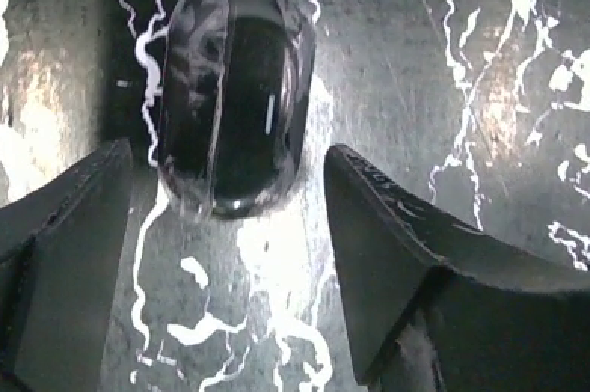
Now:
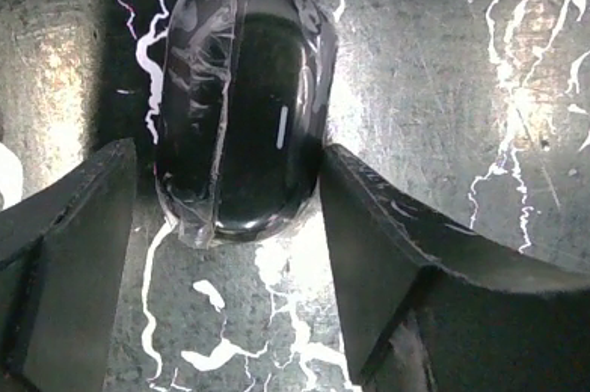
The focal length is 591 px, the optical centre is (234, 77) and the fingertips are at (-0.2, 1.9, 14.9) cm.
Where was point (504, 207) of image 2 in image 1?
[459, 195]
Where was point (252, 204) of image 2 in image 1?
[243, 183]
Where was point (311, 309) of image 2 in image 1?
[288, 288]
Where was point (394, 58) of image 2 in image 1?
[363, 59]
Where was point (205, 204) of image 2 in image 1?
[203, 183]
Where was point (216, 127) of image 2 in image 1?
[212, 115]
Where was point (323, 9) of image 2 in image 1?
[303, 12]
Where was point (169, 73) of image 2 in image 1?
[170, 67]
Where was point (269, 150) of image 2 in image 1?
[258, 135]
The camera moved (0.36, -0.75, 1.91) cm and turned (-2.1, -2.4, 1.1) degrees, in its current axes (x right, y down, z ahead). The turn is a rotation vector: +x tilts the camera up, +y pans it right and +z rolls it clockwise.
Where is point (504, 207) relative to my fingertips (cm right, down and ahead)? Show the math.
Same point in image 1: (459, 195)
Lens distortion: small
Corrected for the turn = (459, 195) rotated by (2.1, 2.4, -1.1) degrees = (488, 170)
Shift in y = 170 − 207 = -37 px
Pixels from centre = 170 − 77 = 93 px
Depth = (focal length × move down − pixels from centre × move ahead) ÷ shift = (591 × (-0.75) − 93 × 1.91) ÷ (-37) = (-443.25 − 177.63) ÷ (-37) = -620.88 ÷ (-37) = 16.8 cm
Right of the camera = (x − centre x) × depth ÷ focal length = (504 − 234) × 16.8 ÷ 591 = 7.7 cm
Down from the camera = (y − centre y) × depth ÷ focal length = (207 − 77) × 16.8 ÷ 591 = 3.7 cm
From the fingertips = (right, down, depth) − fingertips = (7.7, 3.7, 16.8) − (-0.2, 1.9, 14.9) = (7.9, 1.8, 1.9) cm
Between the fingers? no
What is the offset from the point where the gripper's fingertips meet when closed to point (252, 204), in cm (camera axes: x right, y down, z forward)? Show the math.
Same point in image 1: (243, 183)
Lens distortion: small
Corrected for the turn = (243, 183) rotated by (2.1, 2.4, -1.1) degrees = (269, 160)
Shift in y = 160 − 204 = -44 px
Pixels from centre = 160 − 77 = 83 px
Depth = (focal length × move down − pixels from centre × move ahead) ÷ shift = (591 × (-0.75) − 83 × 1.91) ÷ (-44) = (-443.25 − 158.53) ÷ (-44) = -601.78 ÷ (-44) = 13.7 cm
Right of the camera = (x − centre x) × depth ÷ focal length = (252 − 234) × 13.7 ÷ 591 = 0.4 cm
Down from the camera = (y − centre y) × depth ÷ focal length = (204 − 77) × 13.7 ÷ 591 = 2.9 cm
From the fingertips = (right, down, depth) − fingertips = (0.4, 2.9, 13.7) − (-0.2, 1.9, 14.9) = (0.6, 1.0, -1.2) cm
Between the fingers? yes
